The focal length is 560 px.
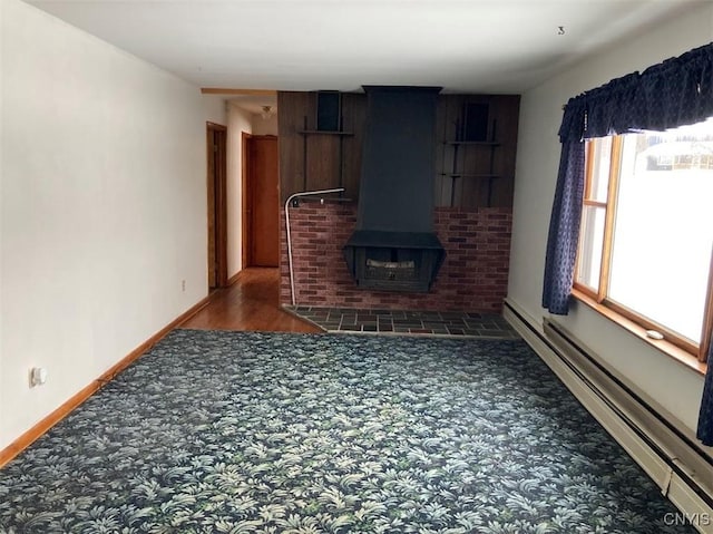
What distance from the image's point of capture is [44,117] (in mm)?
3020

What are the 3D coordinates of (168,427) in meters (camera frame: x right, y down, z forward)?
(-1.07, 0.92, 3.20)

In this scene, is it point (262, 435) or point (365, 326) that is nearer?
point (262, 435)

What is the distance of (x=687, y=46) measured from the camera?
267 centimetres

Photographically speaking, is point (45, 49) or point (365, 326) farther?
point (365, 326)

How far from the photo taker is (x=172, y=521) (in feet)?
7.66

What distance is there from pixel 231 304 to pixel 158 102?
7.67 feet

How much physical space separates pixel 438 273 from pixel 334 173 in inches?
59.4

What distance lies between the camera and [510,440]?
314 cm

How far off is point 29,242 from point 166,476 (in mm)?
1401

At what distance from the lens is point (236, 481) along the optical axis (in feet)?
8.68

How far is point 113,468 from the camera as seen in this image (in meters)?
2.74

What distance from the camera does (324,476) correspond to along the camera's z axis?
8.92ft

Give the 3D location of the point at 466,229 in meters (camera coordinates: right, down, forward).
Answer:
(1.16, -0.40, 5.91)

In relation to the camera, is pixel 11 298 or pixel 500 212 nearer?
pixel 11 298

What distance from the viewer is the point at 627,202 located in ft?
11.5

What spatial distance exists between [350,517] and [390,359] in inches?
84.4

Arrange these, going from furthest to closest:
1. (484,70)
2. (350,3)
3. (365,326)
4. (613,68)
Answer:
1. (365,326)
2. (484,70)
3. (613,68)
4. (350,3)

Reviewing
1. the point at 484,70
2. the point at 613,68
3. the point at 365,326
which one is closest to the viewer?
the point at 613,68

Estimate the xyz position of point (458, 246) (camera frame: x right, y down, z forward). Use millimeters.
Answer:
(1081, -213, 5941)

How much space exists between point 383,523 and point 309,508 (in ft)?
1.10

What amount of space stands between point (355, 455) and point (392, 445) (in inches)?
9.3

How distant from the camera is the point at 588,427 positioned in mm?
3307
